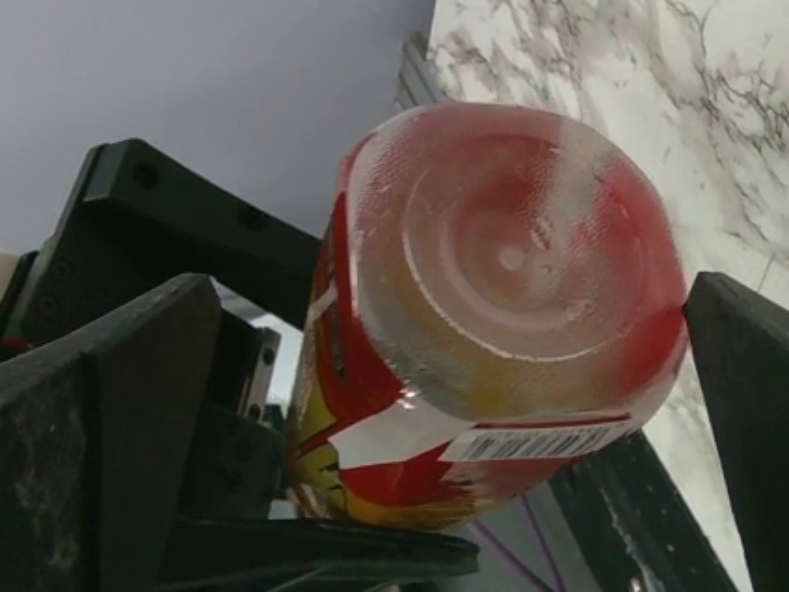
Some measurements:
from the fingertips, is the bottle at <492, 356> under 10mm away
No
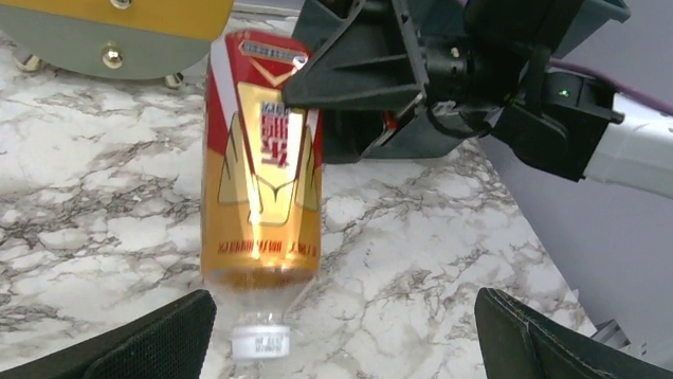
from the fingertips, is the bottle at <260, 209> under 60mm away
No
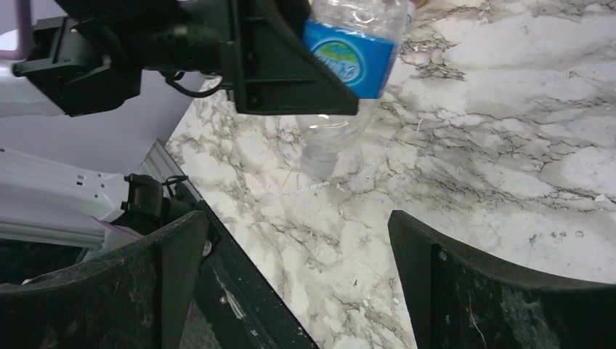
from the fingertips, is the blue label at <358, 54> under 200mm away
Yes
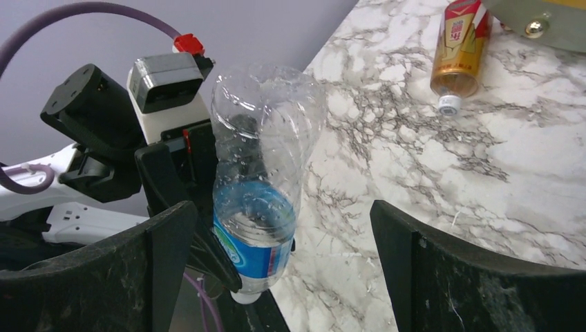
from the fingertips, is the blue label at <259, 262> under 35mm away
No
